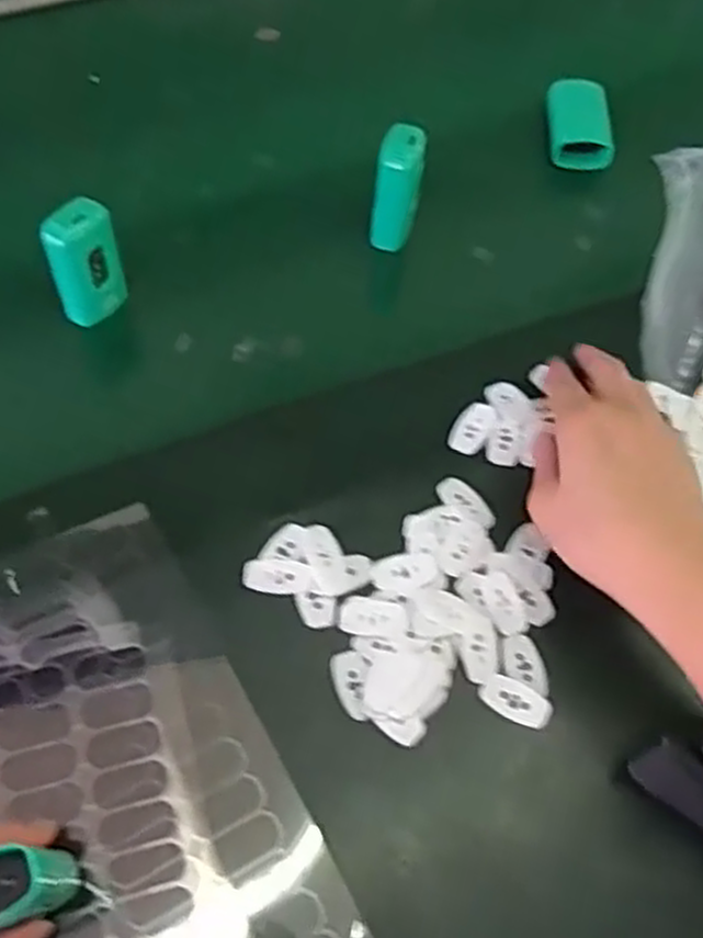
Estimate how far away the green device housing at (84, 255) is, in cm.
46.8
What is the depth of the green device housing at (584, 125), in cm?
57.8
